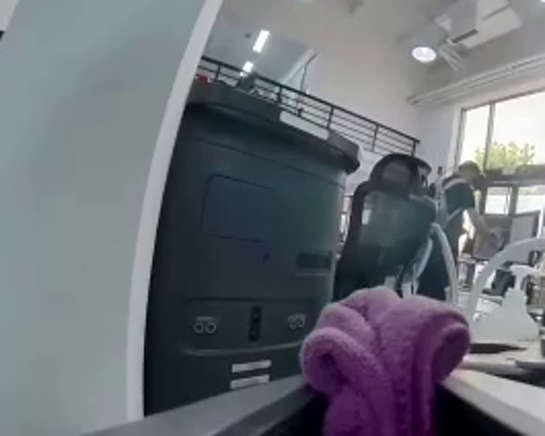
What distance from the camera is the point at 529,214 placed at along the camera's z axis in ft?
5.849

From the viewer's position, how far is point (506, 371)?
0.401 feet

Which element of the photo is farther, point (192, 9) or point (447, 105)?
point (447, 105)

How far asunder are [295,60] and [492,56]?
349.8 centimetres

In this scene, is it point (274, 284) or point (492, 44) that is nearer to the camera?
point (274, 284)

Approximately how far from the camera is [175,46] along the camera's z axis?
0.331m

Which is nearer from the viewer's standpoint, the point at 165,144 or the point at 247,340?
the point at 165,144

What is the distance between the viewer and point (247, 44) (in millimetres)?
5062

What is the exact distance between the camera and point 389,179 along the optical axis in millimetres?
1123

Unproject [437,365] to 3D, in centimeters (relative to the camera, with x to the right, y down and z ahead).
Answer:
(4.8, 4.6, 8.0)

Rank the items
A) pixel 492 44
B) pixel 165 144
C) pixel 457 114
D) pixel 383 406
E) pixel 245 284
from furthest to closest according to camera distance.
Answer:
pixel 457 114 → pixel 492 44 → pixel 245 284 → pixel 165 144 → pixel 383 406

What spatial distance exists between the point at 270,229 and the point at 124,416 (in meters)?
0.463

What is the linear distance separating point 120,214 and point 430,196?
1221 mm

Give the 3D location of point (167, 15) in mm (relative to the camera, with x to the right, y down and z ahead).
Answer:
(-128, -221, 325)

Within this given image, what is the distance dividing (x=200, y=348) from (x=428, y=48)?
235.45 inches

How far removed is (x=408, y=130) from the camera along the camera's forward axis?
595.3 centimetres

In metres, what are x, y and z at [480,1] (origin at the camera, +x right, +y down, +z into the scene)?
(2.840, -3.355, 3.379)

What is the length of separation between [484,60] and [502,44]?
45.3cm

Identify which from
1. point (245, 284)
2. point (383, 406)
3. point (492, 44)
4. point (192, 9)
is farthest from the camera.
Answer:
point (492, 44)

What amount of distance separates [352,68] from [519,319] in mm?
5900

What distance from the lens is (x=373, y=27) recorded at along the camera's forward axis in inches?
207.73

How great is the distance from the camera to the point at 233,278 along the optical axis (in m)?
0.679

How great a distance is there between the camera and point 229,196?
664 millimetres
